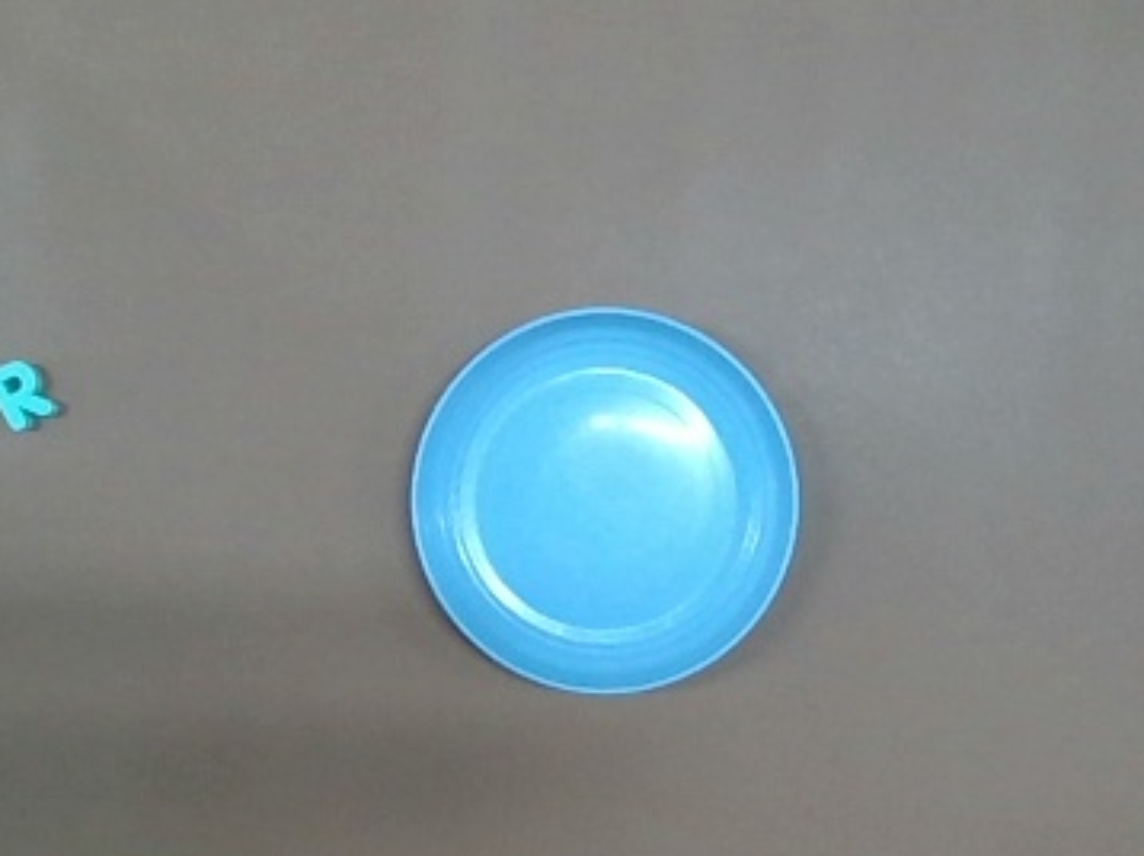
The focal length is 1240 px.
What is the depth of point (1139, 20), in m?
0.636
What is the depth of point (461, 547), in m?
0.639
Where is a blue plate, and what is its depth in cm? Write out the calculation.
Pixel: (605, 496)
Opposite edges: (413, 501), (797, 501)
Apparent span = 797 - 413 = 384 px
Actual span ≈ 19.5 cm
Distance from the camera = focal length * actual span / apparent span = 1240 * 19.5 / 384 = 63.0 cm
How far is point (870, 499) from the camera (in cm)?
65.1
